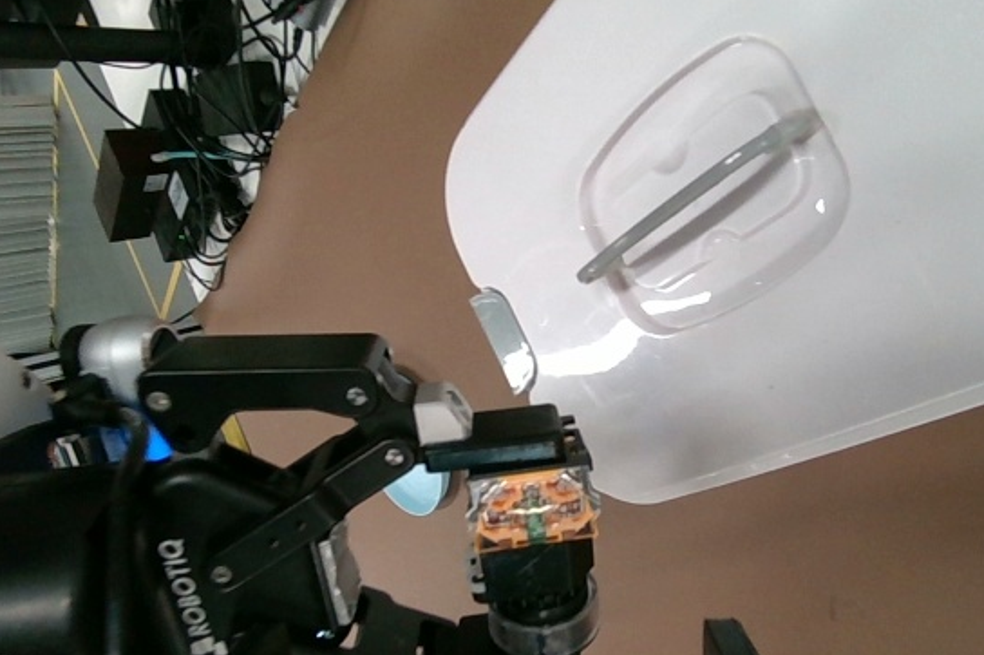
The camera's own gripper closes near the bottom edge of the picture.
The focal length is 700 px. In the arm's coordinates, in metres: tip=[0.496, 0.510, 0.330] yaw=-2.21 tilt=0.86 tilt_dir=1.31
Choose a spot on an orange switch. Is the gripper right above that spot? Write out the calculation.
Orange switch: pixel (534, 516)
Where the gripper would land: (846, 406)
Error right in the picture ≈ -0.025 m
Error up in the picture ≈ 0.004 m
Picture right, in the arm's axes = (cos(yaw), sin(yaw)) = (cos(-2.21), sin(-2.21)) = (-0.597, -0.803)
Picture up, in the arm's axes = (-sin(yaw), cos(yaw)) = (0.803, -0.597)
Move = error right * picture right + error up * picture up = -0.025 * (-0.597, -0.803) + 0.004 * (0.803, -0.597) = (0.018, 0.018) m
Goal = tip + move = (0.496, 0.510) + (0.018, 0.018) = (0.514, 0.528) m
Distance to move = sqrt(0.018^2 + 0.018^2) = 0.025 m
Lined up (within 0.02 m)? 0.025 >= 0.02, so no
